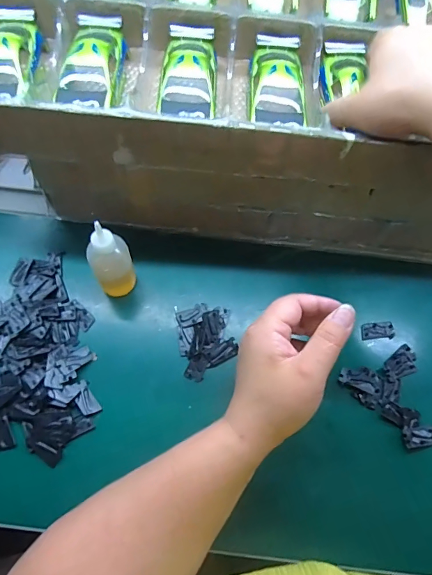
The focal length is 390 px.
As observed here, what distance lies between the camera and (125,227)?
17.75 inches

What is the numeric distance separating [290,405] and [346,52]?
336 millimetres

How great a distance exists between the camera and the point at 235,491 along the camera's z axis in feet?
0.966

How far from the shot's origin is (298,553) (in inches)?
13.35

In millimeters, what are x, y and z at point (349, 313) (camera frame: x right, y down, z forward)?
(99, 19, 293)

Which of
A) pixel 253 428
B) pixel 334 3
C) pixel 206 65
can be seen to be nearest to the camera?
pixel 253 428

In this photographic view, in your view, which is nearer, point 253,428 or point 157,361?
point 253,428

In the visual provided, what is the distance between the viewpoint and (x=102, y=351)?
391mm

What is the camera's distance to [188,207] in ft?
1.388

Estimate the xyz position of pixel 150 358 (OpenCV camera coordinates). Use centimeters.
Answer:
(-6.6, 7.0, 39.2)

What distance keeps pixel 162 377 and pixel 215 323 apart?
0.249 feet

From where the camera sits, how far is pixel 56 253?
0.430 m

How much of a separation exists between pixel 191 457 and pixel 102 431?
0.366 feet

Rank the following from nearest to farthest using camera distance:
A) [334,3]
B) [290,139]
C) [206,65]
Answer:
[290,139]
[206,65]
[334,3]

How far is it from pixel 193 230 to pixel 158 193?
64 millimetres

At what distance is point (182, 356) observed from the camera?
1.287 feet

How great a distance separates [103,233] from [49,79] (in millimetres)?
148

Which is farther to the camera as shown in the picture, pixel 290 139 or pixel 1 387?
pixel 1 387

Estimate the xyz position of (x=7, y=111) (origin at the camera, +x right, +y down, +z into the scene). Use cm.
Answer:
(-15.9, -13.4, 30.1)

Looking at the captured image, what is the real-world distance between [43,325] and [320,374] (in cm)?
26.8

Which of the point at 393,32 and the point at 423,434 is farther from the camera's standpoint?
the point at 423,434

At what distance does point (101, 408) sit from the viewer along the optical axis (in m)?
0.367

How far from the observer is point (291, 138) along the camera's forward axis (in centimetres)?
31.5
